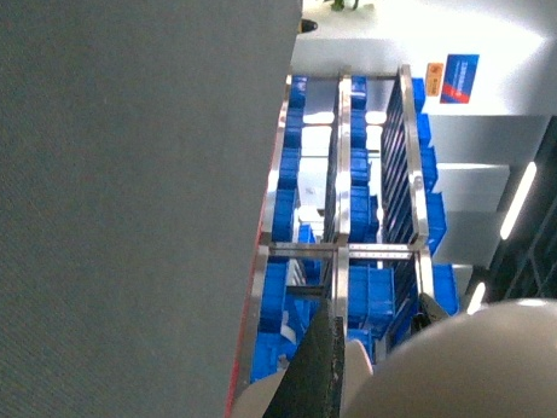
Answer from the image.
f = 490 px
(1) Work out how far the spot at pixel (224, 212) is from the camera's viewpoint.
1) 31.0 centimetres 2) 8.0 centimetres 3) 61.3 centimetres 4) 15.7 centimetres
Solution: 3)
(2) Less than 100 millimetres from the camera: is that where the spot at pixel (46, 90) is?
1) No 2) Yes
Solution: 1)
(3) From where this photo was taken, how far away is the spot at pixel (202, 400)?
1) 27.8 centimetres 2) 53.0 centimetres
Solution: 2)
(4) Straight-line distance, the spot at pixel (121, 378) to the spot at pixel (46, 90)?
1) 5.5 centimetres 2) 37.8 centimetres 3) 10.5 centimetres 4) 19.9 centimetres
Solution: 4)
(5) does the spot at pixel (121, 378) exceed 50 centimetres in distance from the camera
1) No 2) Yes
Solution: 1)
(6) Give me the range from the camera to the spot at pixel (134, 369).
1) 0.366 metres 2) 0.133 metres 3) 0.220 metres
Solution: 1)
